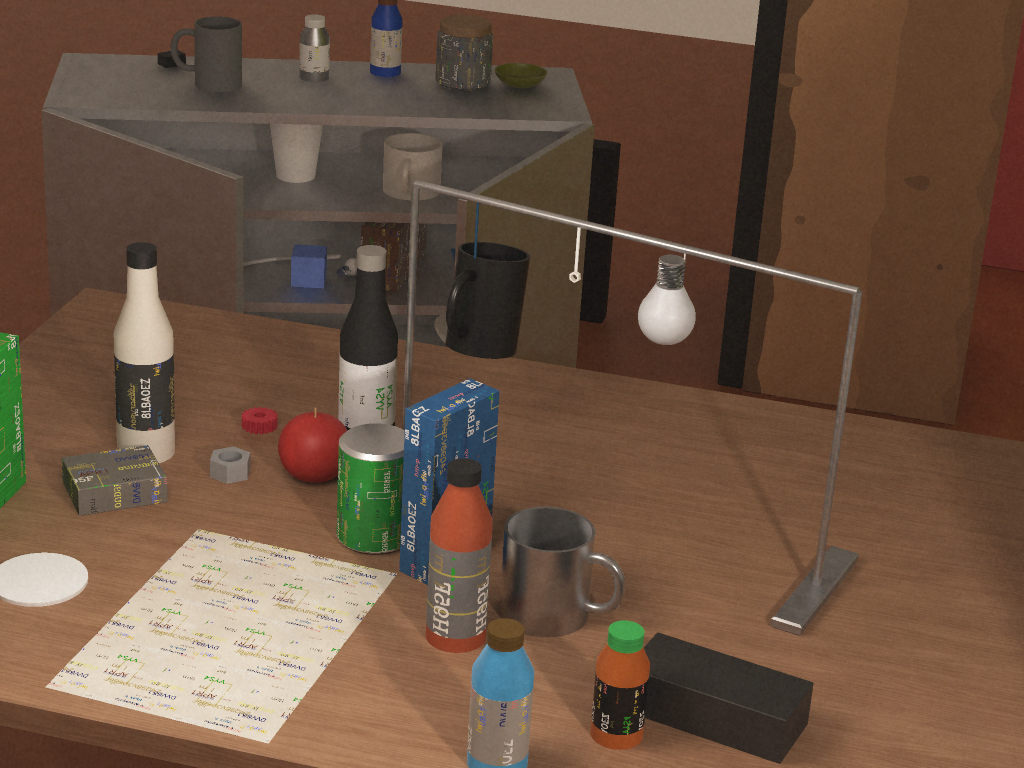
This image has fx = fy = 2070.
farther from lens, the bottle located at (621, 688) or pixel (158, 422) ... pixel (158, 422)
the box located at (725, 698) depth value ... 1.75 m
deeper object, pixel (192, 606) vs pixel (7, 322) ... pixel (7, 322)
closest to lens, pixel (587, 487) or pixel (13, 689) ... pixel (13, 689)
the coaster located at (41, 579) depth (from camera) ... 1.94 m
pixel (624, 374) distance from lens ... 4.08 m
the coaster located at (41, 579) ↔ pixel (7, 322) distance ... 2.29 m
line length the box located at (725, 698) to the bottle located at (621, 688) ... 0.09 m
